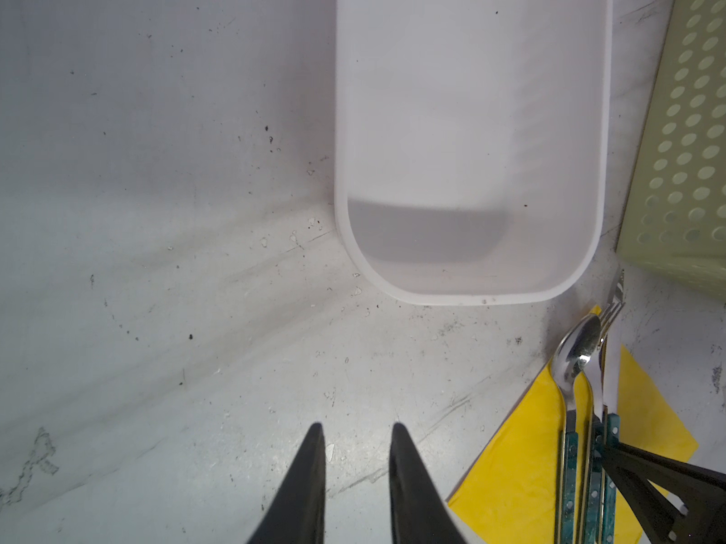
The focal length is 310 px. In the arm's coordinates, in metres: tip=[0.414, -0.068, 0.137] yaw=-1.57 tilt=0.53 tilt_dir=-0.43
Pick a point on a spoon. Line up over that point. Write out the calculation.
Spoon: pixel (578, 346)
Spot straight below the gripper: (315, 350)
Error right in the picture ≈ 0.205 m
Error up in the picture ≈ -0.005 m
Picture right, in the arm's axes = (cos(yaw), sin(yaw)) = (cos(-1.57), sin(-1.57)) = (0.001, -1.000)
Picture up, in the arm's axes = (-sin(yaw), cos(yaw)) = (1.000, 0.001)
Move = error right * picture right + error up * picture up = 0.205 * (0.001, -1.000) + (-0.005) * (1.000, 0.001) = (-0.005, -0.205) m
Goal = tip + move = (0.414, -0.068) + (-0.005, -0.205) = (0.409, -0.273) m
Distance to move = sqrt((-0.005)^2 + (-0.205)^2) = 0.205 m
Already lined up (within 0.02 m)? 0.205 >= 0.02, so no
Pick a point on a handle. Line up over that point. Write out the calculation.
Handle: pixel (566, 493)
Spot straight below the gripper: (315, 350)
Error right in the picture ≈ 0.211 m
Error up in the picture ≈ -0.125 m
Picture right, in the arm's axes = (cos(yaw), sin(yaw)) = (cos(-1.57), sin(-1.57)) = (0.001, -1.000)
Picture up, in the arm's axes = (-sin(yaw), cos(yaw)) = (1.000, 0.001)
Move = error right * picture right + error up * picture up = 0.211 * (0.001, -1.000) + (-0.125) * (1.000, 0.001) = (-0.125, -0.211) m
Goal = tip + move = (0.414, -0.068) + (-0.125, -0.211) = (0.289, -0.279) m
Distance to move = sqrt((-0.125)^2 + (-0.211)^2) = 0.245 m
Already lined up (within 0.02 m)? 0.245 >= 0.02, so no
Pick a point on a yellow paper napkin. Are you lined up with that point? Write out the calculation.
Yellow paper napkin: pixel (502, 499)
Spot straight below the gripper: (315, 350)
Error right in the picture ≈ 0.154 m
Error up in the picture ≈ -0.125 m
Picture right, in the arm's axes = (cos(yaw), sin(yaw)) = (cos(-1.57), sin(-1.57)) = (0.001, -1.000)
Picture up, in the arm's axes = (-sin(yaw), cos(yaw)) = (1.000, 0.001)
Move = error right * picture right + error up * picture up = 0.154 * (0.001, -1.000) + (-0.125) * (1.000, 0.001) = (-0.125, -0.154) m
Goal = tip + move = (0.414, -0.068) + (-0.125, -0.154) = (0.289, -0.222) m
Distance to move = sqrt((-0.125)^2 + (-0.154)^2) = 0.198 m
Lined up (within 0.02 m)? 0.198 >= 0.02, so no
